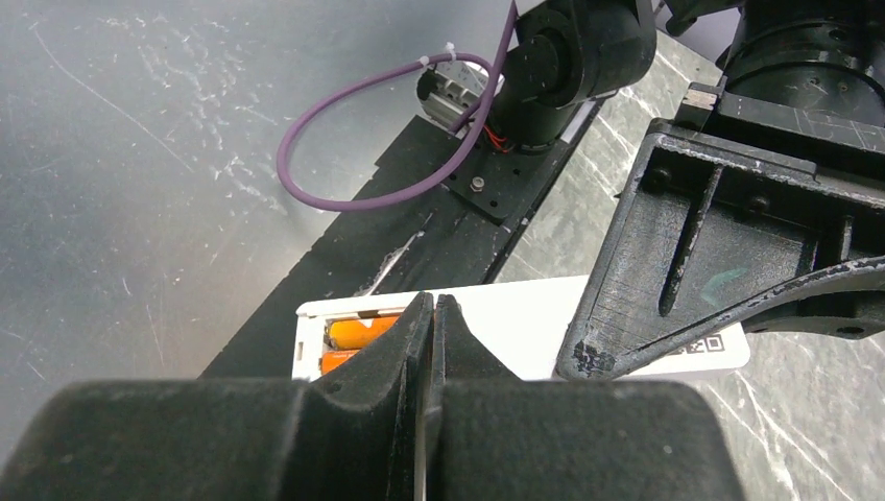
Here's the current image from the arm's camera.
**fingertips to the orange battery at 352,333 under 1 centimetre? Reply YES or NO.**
NO.

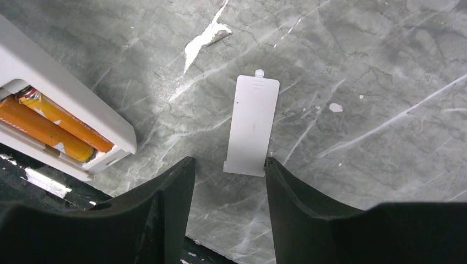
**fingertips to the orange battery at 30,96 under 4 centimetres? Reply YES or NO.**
NO.

